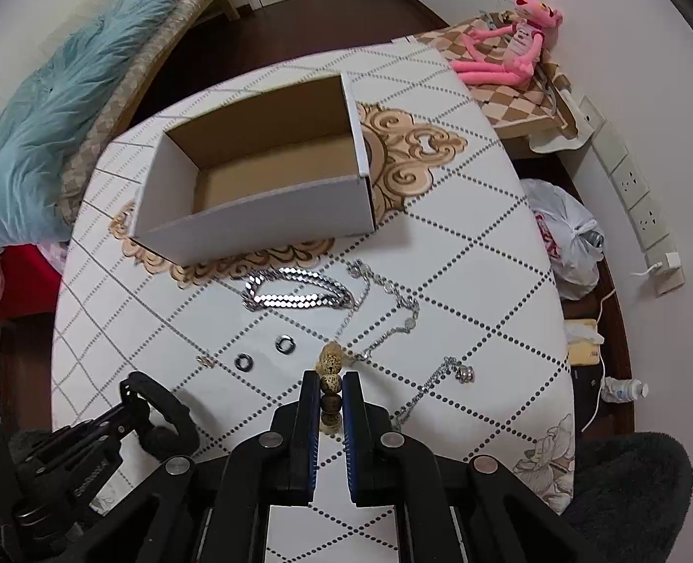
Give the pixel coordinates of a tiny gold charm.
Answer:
(205, 360)

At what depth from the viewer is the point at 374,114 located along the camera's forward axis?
27.8 centimetres

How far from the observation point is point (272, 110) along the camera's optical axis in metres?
0.237

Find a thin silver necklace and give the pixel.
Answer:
(410,323)

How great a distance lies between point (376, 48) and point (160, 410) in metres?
0.475

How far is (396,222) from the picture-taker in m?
0.234

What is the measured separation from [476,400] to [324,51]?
144.8cm

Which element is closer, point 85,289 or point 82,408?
point 82,408

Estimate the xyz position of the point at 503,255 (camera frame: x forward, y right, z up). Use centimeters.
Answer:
(21.2, 12.1, 2.1)

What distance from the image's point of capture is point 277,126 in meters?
0.255

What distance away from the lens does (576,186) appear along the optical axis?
0.592 m

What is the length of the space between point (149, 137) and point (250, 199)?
33.9 centimetres

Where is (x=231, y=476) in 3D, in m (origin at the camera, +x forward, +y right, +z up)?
(0.058, -0.027, -0.046)

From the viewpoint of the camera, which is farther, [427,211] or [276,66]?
[276,66]

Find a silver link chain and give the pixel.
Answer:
[298, 294]

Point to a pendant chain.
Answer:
(466, 374)

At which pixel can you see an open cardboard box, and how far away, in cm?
(254, 225), 20.6 cm

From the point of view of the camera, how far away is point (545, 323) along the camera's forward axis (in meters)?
0.189

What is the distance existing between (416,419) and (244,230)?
0.180 metres

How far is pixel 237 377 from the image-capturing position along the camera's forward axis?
0.703 ft

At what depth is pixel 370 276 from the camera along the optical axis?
223 millimetres

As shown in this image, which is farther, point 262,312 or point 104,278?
point 104,278
